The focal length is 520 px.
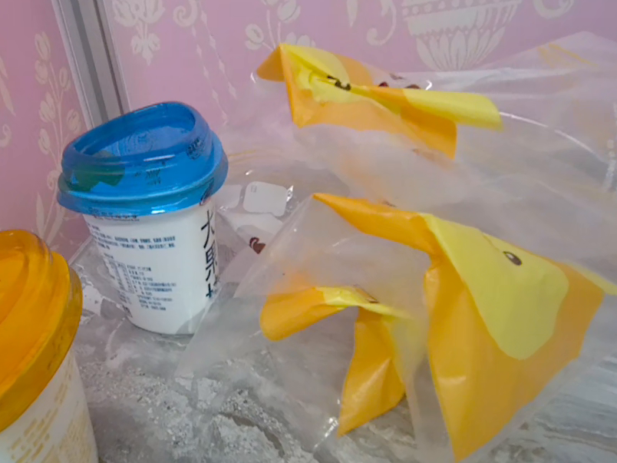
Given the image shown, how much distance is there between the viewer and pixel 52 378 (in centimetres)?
17.1

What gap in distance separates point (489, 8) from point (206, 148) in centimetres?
28.5

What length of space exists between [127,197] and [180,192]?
0.027 meters

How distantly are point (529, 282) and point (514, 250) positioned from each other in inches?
0.66

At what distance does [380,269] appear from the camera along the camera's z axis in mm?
221

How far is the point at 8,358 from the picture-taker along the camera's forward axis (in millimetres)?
146

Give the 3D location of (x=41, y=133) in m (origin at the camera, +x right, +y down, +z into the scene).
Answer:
(-0.243, -0.087, 0.433)

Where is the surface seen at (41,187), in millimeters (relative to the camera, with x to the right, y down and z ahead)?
(-243, -40, 433)

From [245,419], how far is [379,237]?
109 millimetres

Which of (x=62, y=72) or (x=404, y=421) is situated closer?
(x=404, y=421)

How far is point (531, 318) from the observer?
225mm

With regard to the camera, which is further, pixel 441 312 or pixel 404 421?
pixel 404 421

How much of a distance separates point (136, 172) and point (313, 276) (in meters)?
0.099

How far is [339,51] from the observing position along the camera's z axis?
486 mm

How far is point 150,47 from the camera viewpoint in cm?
50.5

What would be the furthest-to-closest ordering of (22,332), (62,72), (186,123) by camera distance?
(62,72), (186,123), (22,332)

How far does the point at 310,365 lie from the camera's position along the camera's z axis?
0.939 feet

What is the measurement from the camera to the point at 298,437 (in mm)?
249

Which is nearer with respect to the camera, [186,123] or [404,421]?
[404,421]

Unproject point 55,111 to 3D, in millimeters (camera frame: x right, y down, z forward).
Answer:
(-239, -110, 456)

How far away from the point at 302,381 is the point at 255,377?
25mm

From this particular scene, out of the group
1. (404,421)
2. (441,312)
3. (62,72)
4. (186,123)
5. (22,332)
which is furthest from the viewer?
(62,72)

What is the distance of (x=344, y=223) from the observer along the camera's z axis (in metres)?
0.216
